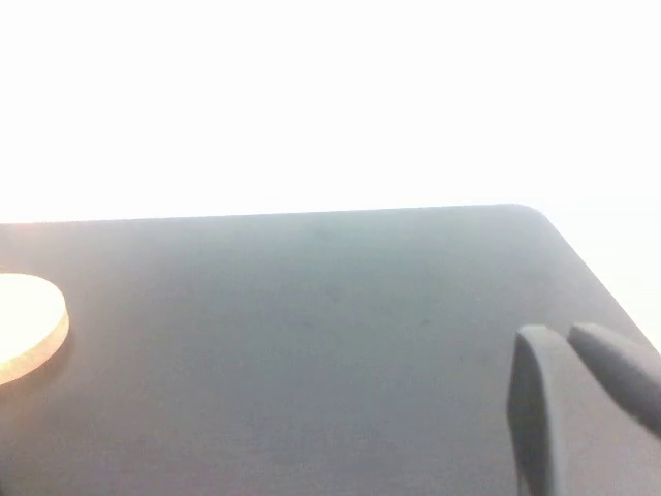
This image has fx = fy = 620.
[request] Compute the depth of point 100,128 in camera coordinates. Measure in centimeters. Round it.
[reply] 66 centimeters or so.
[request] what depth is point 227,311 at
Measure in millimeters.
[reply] Roughly 526 millimeters from the viewpoint.
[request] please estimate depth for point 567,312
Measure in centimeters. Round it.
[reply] Estimated at 54 centimeters.
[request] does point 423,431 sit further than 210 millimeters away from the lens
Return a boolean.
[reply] true
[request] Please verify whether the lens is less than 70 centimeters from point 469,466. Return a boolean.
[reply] true
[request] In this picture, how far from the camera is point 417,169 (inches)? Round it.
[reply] Around 28 inches.
